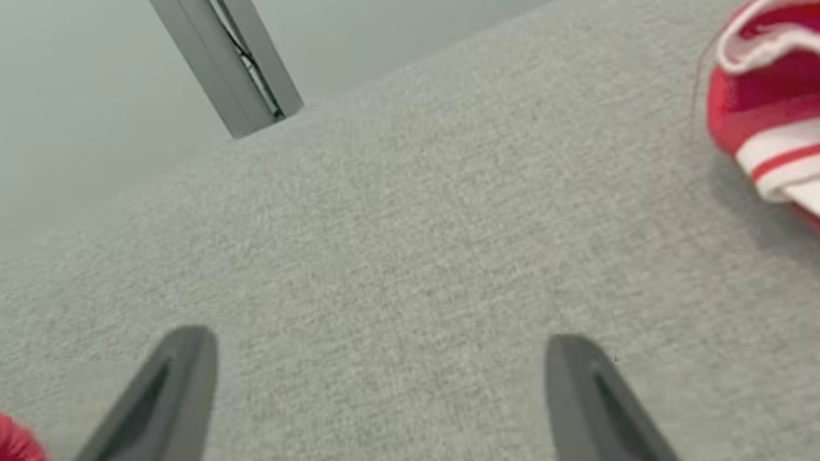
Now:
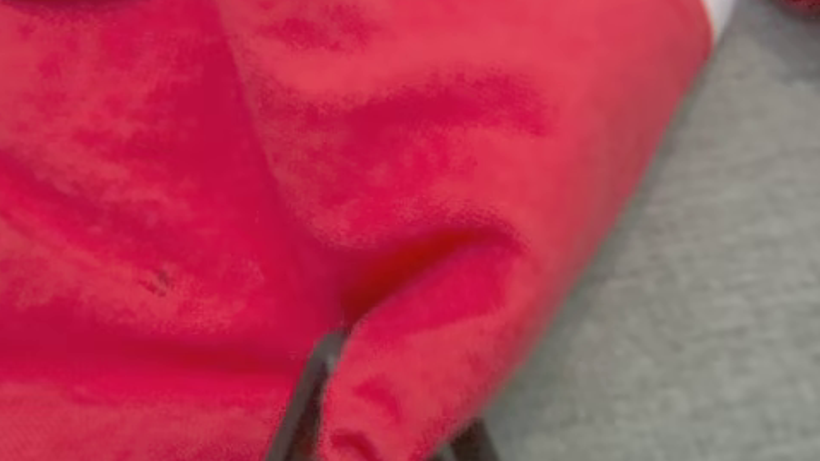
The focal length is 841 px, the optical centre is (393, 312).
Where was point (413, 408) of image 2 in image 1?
out of view
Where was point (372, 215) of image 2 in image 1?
out of view
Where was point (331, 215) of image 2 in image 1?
out of view
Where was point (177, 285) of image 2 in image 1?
out of view
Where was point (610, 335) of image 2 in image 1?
out of view
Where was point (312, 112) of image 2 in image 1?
out of view
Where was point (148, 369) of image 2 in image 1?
out of view
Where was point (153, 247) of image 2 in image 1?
out of view
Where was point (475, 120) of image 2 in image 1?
out of view
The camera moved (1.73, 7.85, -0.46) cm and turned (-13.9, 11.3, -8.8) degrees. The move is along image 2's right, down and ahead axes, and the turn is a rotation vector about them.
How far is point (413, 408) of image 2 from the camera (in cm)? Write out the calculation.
In image 1: out of view, so can't triangulate
Estimated depth ≈ 7.7 cm
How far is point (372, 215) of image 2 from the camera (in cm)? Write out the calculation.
In image 1: out of view, so can't triangulate
Estimated depth ≈ 8.5 cm
